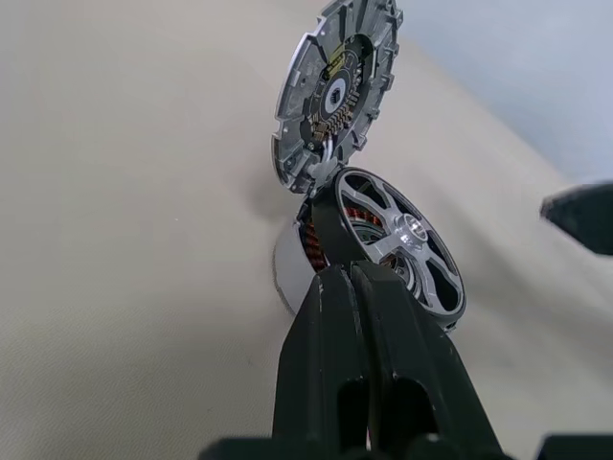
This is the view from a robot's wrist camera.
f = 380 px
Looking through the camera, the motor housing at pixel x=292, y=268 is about 14.5 cm away.
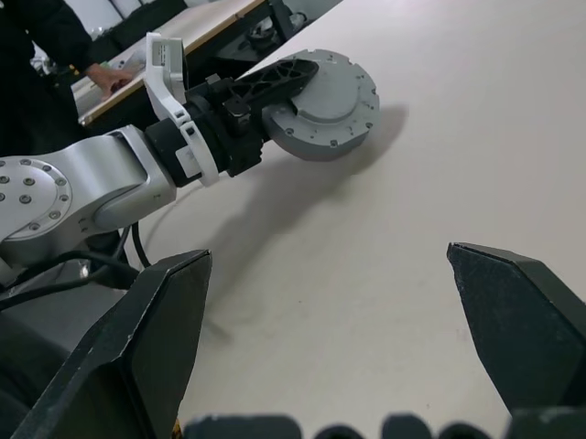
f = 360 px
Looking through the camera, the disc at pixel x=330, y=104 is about 25.4 cm away.
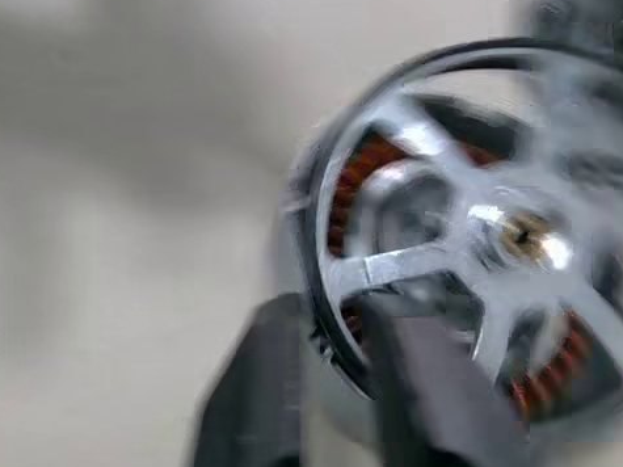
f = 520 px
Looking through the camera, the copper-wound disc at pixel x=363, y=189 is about 11.3 cm away.
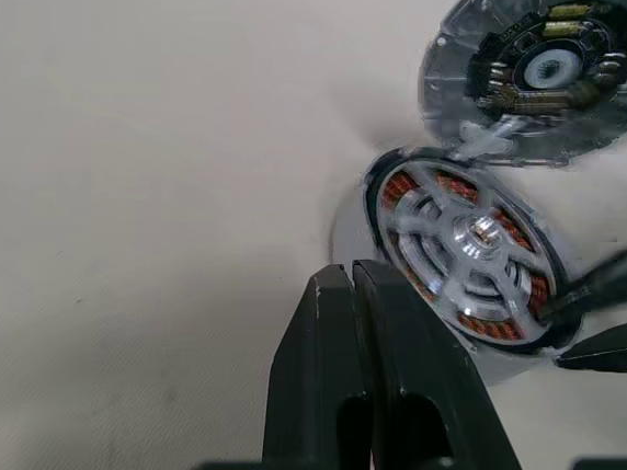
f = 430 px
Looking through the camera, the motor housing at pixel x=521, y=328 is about 13.6 cm away.
